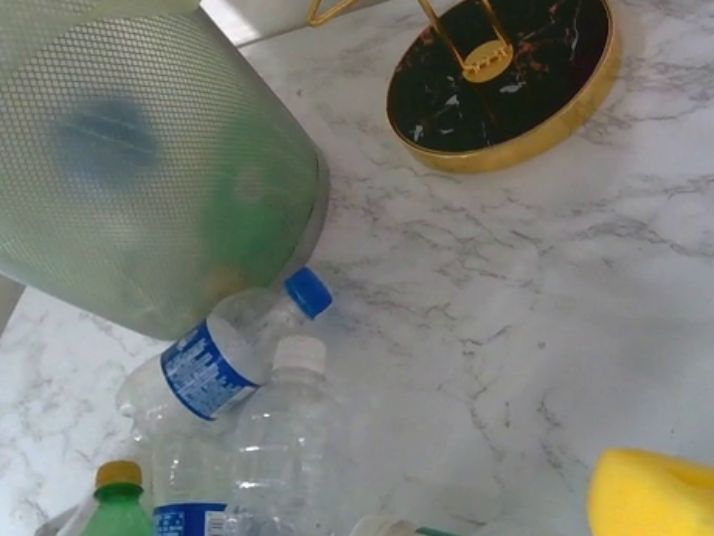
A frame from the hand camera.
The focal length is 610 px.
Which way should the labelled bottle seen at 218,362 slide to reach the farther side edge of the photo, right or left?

Right

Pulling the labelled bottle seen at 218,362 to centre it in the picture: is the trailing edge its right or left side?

Left

